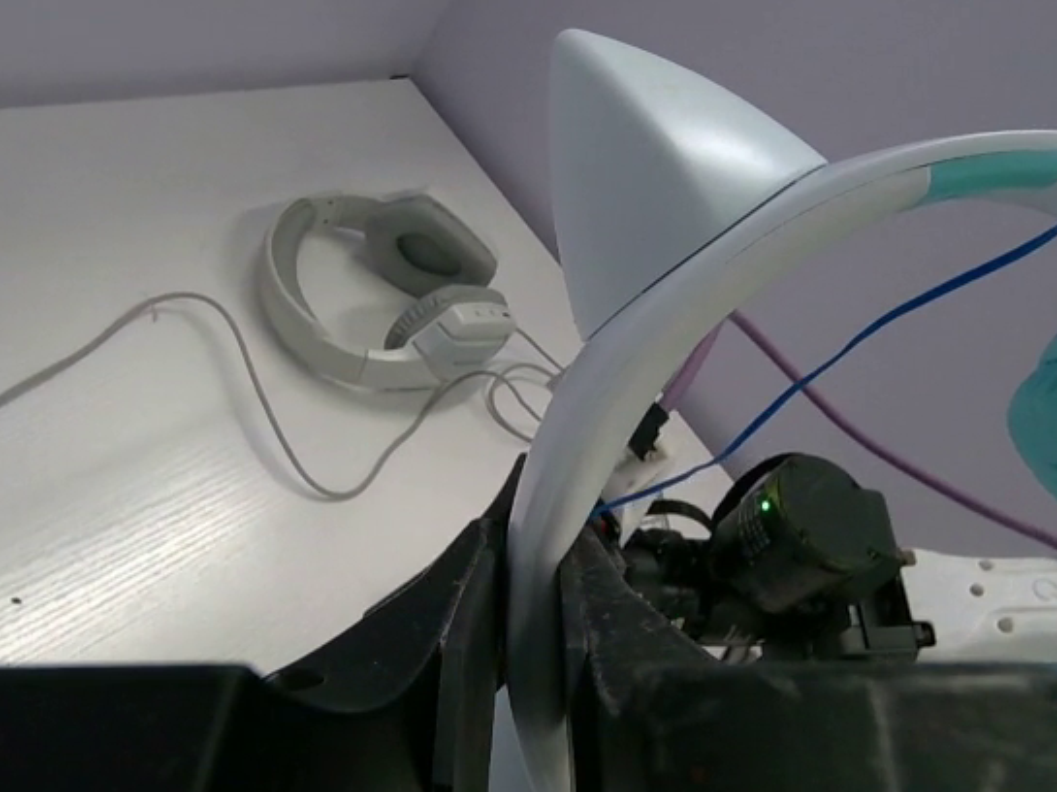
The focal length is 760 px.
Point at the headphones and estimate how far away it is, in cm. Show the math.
Location: (458, 325)
Opposite edges: (260, 291), (497, 291)
Apparent span = 497 - 260 = 237 px
Real span ≈ 18.7 cm
Distance from the camera = focal length * real span / apparent span = 760 * 18.7 / 237 = 60.0 cm
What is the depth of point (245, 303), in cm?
58.8
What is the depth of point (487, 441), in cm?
67.4
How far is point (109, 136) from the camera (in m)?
0.586
